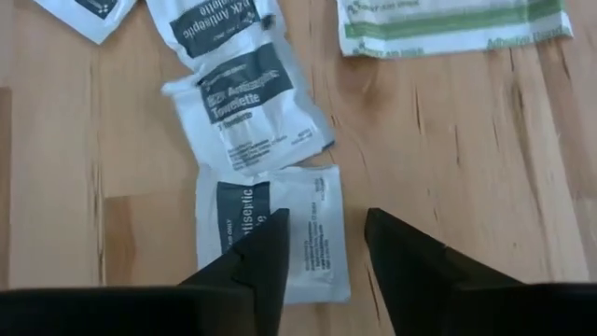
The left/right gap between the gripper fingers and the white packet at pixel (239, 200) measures 1.2 in left.
